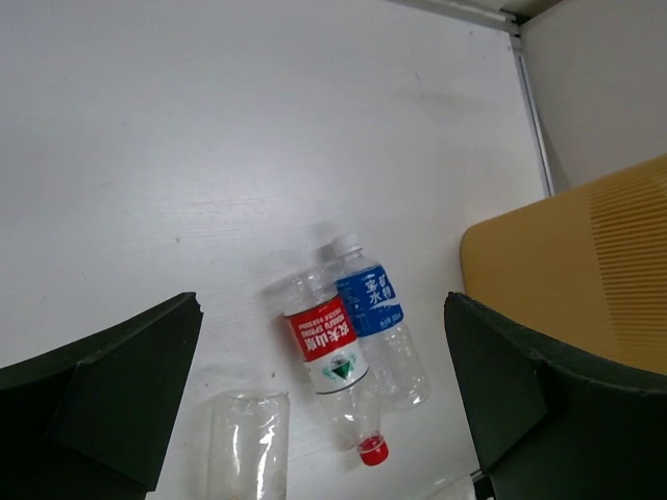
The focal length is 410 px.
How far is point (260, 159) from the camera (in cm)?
46.6
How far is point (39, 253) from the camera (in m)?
0.350
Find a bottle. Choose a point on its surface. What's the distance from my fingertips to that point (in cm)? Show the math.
Where the fingertips would meet: at (320, 300), depth ≈ 14.9 cm
Bottle: at (365, 286), depth ≈ 44.4 cm
Ahead = object depth − fingertip depth = 44.4 − 14.9 = 29.5 cm
Right of the fingertips ≈ 3.7 cm
Down from the fingertips ≈ 1.8 cm
Total distance = √(ahead² + right² + down²) = √(29.5² + 3.7² + 1.8²) = 29.8 cm
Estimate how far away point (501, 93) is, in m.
0.721
